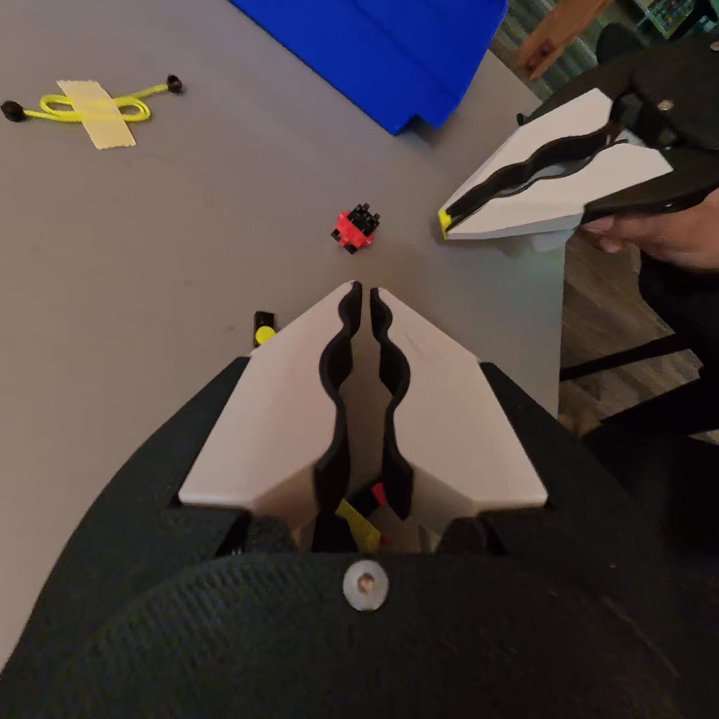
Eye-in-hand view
What's the distance between the surface at (557, 40) and the surface at (204, 669), in centimeters? Just the number. -> 289.2
Checking: how far is the surface at (89, 689) from my camera right now, in centimeters? Just the number. -> 4.6
Estimate the camera's range to the surface at (315, 453). Give it in centimeters. Just the number. -> 7.4
If I'm looking through this camera, how far away is the surface at (277, 255), in centimeters? Just the number. -> 18.4
Assess if the surface at (557, 40) is at a larger distance from the camera than the surface at (212, 80). -> yes
I'd like to know the distance between the surface at (212, 80) and the surface at (552, 490). Give it in centimeters. Just the number. -> 24.1
